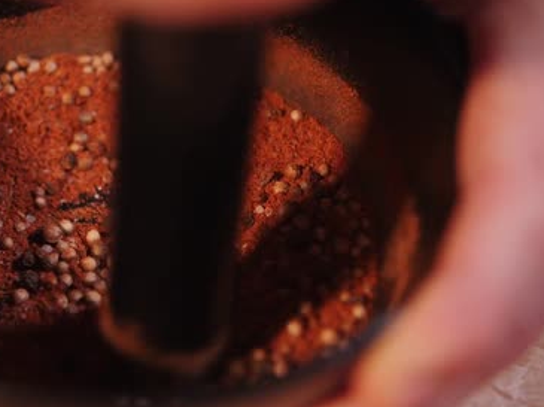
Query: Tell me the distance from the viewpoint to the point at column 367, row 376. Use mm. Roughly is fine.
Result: 321 millimetres
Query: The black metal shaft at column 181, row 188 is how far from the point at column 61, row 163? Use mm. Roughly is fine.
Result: 90 millimetres
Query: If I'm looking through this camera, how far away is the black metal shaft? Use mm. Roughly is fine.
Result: 297 millimetres
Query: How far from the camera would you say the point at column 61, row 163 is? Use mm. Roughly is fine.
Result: 382 millimetres
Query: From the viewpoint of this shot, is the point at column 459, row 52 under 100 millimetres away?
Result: No
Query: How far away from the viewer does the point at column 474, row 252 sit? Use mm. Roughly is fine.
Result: 324 millimetres
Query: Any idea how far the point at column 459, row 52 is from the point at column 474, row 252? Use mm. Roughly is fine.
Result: 51 millimetres
